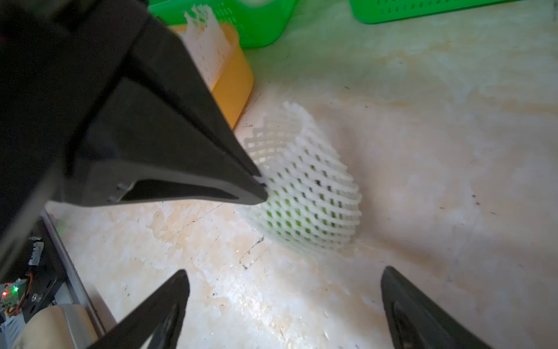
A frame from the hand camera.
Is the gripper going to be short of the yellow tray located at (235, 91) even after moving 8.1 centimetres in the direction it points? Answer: yes
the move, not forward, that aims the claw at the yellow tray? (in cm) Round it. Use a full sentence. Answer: The sideways and vertical offset from the gripper's axis to the yellow tray is 6 centimetres to the left and 6 centimetres up.
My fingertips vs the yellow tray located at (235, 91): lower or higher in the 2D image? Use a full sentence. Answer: In the 2D image, the fingertips appear lower than the yellow tray located at (235, 91).
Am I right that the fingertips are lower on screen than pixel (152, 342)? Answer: No.
